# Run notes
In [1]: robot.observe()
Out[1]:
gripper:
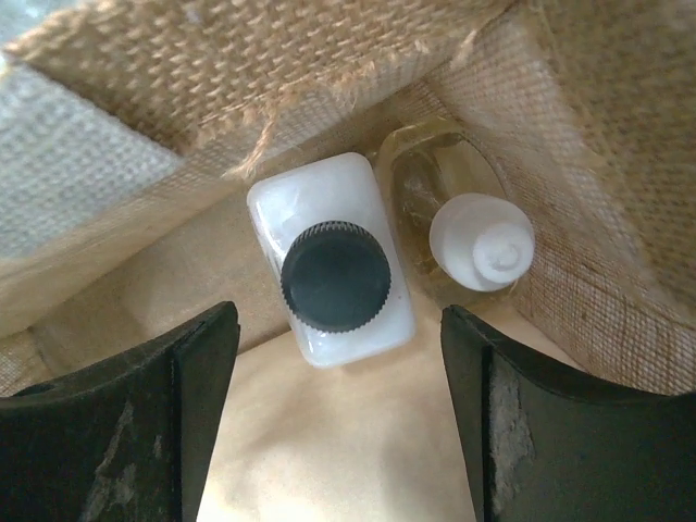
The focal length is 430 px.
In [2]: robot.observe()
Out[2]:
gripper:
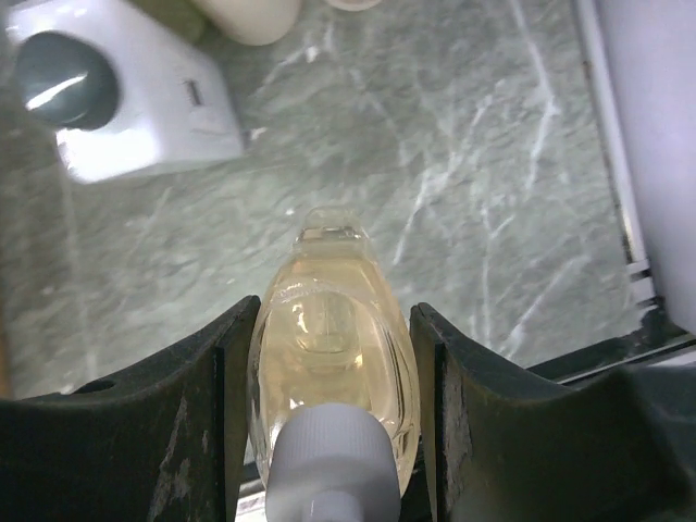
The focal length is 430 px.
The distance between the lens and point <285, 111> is 335 millimetres.
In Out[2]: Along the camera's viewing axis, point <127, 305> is 371 millimetres out.
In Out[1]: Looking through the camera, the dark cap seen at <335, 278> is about 136 millimetres away.
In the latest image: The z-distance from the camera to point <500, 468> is 60 millimetres.
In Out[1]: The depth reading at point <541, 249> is 152 millimetres.
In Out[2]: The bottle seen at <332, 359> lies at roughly 139 millimetres from the camera.
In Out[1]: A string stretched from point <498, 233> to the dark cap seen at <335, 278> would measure 51 millimetres.
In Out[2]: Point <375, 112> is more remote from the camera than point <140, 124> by 156 millimetres.
